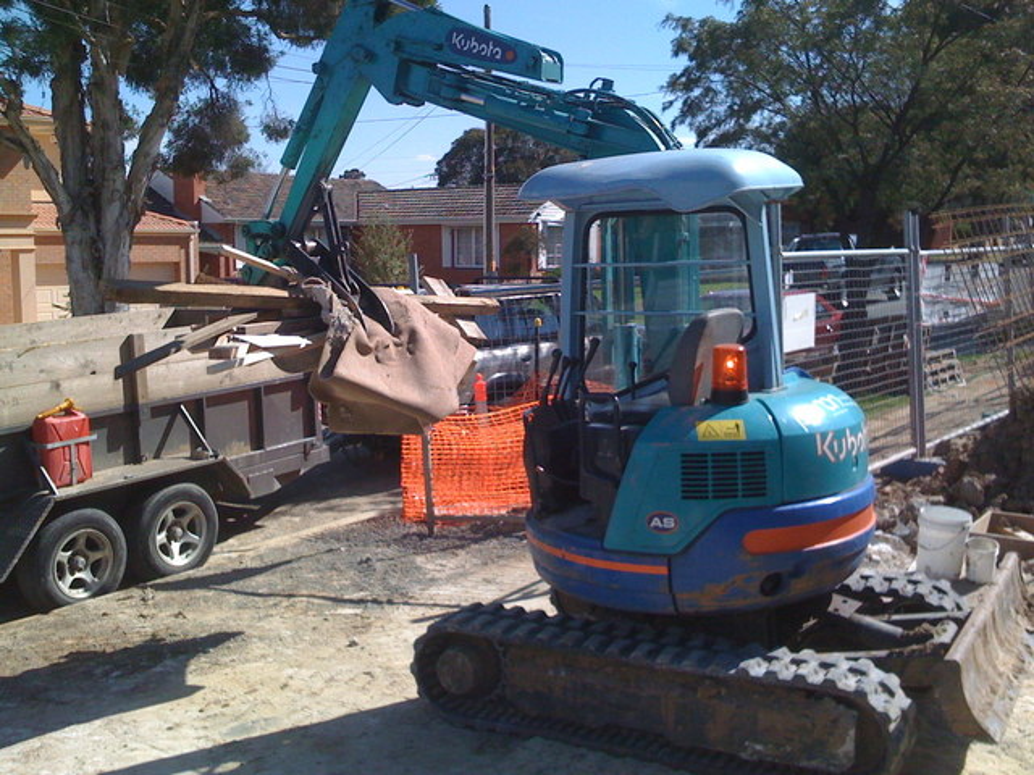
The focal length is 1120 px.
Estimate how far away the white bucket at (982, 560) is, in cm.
633.2
